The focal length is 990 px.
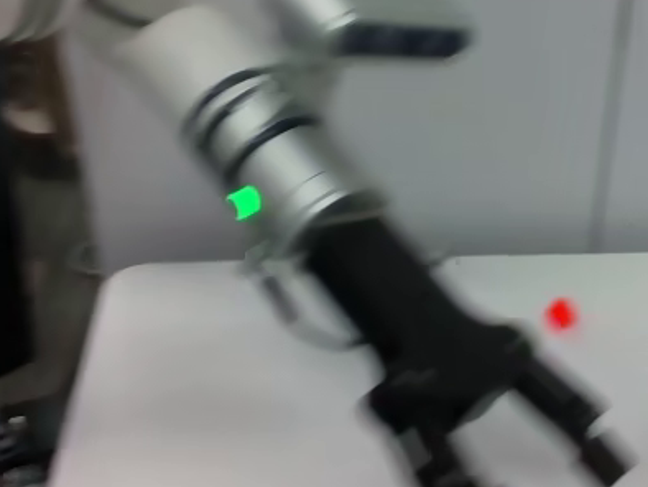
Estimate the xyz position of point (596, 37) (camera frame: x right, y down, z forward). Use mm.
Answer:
(195, -148, 698)

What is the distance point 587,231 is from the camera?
78.4cm

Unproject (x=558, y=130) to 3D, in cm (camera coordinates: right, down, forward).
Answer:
(17.7, -8.5, 74.0)

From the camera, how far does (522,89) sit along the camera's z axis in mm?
723

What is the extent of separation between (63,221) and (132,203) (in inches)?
59.50

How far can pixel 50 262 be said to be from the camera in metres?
2.101

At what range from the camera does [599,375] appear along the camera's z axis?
2.054ft

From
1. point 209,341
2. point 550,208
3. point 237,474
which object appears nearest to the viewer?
point 237,474

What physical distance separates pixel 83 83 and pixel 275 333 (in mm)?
235

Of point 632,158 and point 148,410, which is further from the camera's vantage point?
point 632,158

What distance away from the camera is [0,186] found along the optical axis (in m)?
0.722

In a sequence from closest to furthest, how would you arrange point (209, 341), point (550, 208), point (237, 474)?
point (237, 474) → point (209, 341) → point (550, 208)

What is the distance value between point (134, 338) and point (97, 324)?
0.031 meters

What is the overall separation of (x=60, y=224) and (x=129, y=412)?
1.677m

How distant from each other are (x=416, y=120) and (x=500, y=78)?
0.070 meters

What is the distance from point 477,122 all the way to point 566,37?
9.1 cm

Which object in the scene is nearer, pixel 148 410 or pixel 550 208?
pixel 148 410

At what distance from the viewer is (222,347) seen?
2.178ft

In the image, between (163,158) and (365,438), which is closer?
(365,438)

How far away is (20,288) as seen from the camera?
784 millimetres

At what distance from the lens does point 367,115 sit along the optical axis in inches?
29.13

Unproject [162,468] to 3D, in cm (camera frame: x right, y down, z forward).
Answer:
(-8.9, 12.4, 57.5)

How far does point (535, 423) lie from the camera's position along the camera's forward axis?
1.942 ft
